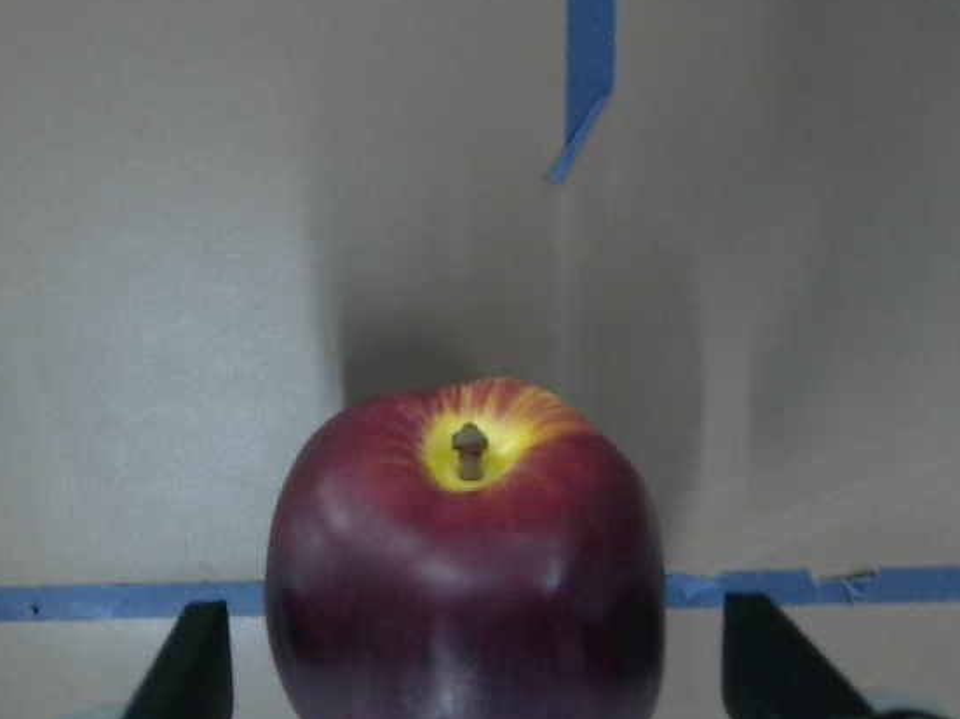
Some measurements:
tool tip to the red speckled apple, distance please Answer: Around 3.3 centimetres, I'd say.
